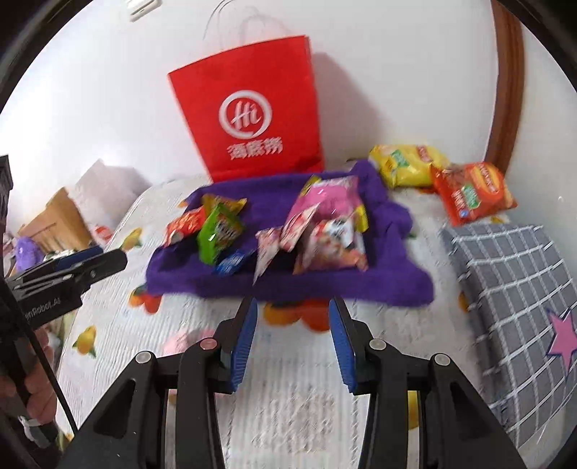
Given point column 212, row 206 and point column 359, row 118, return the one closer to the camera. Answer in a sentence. Point column 212, row 206 sits closer.
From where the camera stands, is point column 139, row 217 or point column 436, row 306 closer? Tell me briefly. Point column 436, row 306, it seems.
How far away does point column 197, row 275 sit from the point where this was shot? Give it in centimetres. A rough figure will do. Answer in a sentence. I'd estimate 26 cm.
